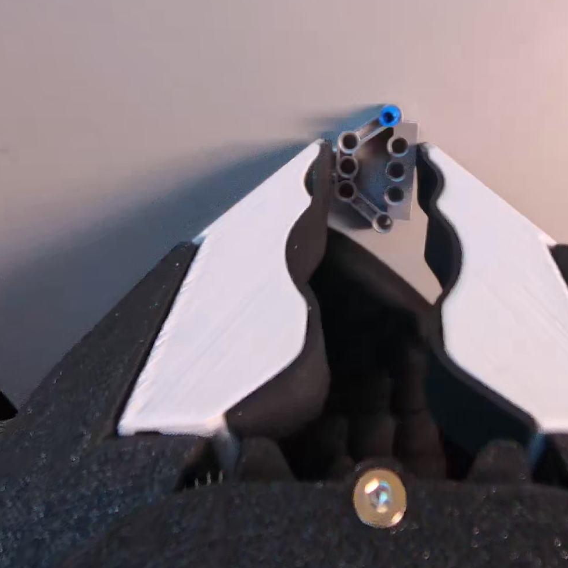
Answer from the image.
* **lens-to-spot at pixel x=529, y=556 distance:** 49 mm
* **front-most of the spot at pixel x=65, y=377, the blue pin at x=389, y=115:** the spot at pixel x=65, y=377
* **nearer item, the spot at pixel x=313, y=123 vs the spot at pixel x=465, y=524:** the spot at pixel x=465, y=524
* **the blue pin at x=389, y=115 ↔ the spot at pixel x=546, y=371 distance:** 98 mm
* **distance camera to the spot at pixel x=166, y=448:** 70 mm
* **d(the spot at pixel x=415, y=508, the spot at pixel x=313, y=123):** 125 mm
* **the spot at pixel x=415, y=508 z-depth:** 55 mm
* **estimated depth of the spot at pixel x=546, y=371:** 67 mm
